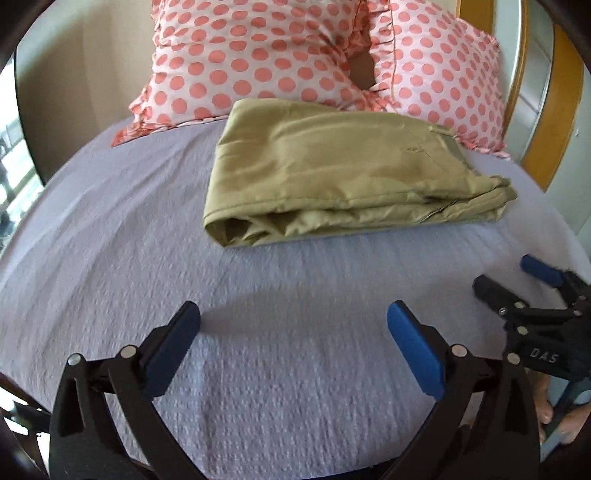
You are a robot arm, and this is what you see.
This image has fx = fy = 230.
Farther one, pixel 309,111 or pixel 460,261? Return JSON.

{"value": "pixel 309,111"}

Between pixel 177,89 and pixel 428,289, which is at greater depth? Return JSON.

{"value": "pixel 177,89"}

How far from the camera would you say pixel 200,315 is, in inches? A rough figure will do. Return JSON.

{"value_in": 4}

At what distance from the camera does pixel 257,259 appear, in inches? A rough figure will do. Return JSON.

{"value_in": 6}

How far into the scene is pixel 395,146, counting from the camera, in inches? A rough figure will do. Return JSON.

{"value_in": 9}

